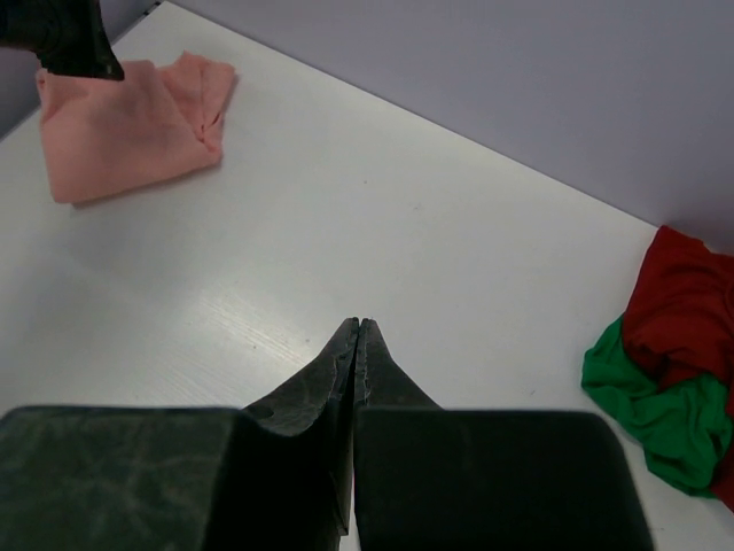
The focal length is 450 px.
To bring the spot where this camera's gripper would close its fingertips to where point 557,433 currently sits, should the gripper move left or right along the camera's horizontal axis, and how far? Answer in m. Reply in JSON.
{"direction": "right", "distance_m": 0.019}

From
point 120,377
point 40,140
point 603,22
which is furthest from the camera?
point 40,140

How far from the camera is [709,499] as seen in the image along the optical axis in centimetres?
48.3

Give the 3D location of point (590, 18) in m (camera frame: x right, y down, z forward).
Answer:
(0.212, -0.252, 0.443)

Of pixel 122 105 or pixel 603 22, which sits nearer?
pixel 603 22

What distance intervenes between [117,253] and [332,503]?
2.026 ft

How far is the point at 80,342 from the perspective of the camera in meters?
0.54

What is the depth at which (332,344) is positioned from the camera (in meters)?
0.12

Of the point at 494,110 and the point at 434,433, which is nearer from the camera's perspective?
the point at 434,433

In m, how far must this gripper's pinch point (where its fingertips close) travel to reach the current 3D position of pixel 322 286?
0.43

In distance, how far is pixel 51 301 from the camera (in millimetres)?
555

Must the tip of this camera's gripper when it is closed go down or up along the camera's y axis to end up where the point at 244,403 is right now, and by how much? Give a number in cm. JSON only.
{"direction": "down", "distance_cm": 13.0}

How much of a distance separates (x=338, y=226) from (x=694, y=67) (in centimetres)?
42.0

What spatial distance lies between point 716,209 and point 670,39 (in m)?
0.23

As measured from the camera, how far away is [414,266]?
1.920 feet

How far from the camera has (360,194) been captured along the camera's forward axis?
626mm

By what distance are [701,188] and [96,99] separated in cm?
79.9

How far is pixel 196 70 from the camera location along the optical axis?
2.247ft

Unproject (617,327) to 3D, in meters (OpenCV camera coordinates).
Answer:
(0.294, 0.066, 0.545)

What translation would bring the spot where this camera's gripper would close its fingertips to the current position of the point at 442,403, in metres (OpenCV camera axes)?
(0.081, 0.131, 0.369)

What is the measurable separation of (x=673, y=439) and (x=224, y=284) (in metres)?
0.54

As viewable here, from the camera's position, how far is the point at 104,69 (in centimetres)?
52.3

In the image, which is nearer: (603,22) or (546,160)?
(603,22)

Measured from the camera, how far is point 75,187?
582mm

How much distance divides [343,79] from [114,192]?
1.230 ft

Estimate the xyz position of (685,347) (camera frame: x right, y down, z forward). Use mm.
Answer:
(310, 74, 448)

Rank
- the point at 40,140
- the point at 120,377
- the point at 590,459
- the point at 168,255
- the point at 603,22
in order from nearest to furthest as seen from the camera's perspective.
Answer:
the point at 590,459
the point at 603,22
the point at 120,377
the point at 168,255
the point at 40,140
